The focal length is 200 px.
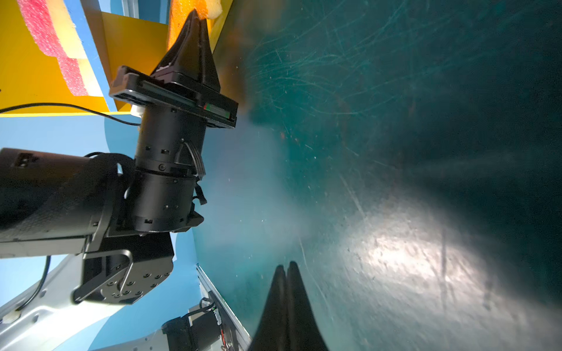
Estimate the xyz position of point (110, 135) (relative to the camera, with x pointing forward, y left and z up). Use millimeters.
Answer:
(673, 589, 79)

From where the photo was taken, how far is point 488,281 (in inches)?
3.20

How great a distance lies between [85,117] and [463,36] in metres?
0.916

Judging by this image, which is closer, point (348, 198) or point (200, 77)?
point (348, 198)

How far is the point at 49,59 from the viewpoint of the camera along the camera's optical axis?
0.341m

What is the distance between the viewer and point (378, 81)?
10.5 cm

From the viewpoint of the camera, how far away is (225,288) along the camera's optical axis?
1.454 feet

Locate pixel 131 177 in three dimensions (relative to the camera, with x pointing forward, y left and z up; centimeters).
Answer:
(16.3, 12.6, -1.3)

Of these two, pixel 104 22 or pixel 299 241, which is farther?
pixel 104 22

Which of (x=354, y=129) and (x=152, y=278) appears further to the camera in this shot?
(x=152, y=278)

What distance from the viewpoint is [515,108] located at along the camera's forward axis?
0.069m

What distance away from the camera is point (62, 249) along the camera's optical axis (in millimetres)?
146

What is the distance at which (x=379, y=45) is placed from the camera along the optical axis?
0.335 feet

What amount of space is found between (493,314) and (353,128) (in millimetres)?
98

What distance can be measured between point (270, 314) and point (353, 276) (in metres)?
0.096

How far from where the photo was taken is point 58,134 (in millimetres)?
605

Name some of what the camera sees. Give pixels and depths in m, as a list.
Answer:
- bare green mat [395,152]: 0.103 m

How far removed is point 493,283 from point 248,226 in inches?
9.59
